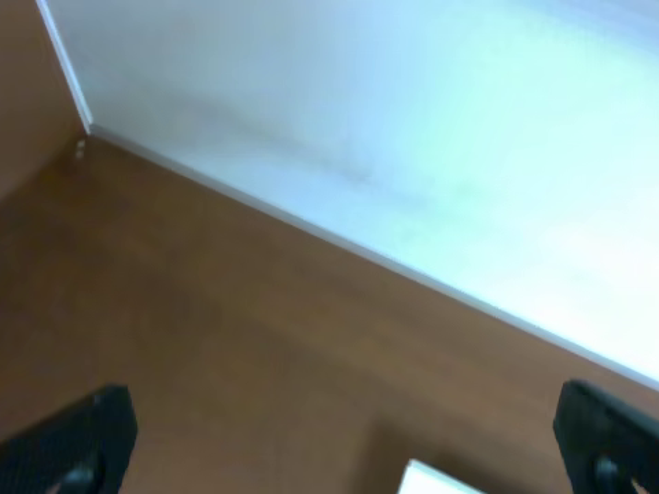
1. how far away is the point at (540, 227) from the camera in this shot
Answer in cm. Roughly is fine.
Around 45 cm.
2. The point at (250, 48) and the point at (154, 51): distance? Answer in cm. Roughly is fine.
Approximately 14 cm.
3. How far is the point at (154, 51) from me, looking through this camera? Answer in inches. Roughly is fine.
That's 20 in.
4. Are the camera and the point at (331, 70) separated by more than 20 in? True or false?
false
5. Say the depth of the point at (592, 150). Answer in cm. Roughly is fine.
Close to 37 cm.
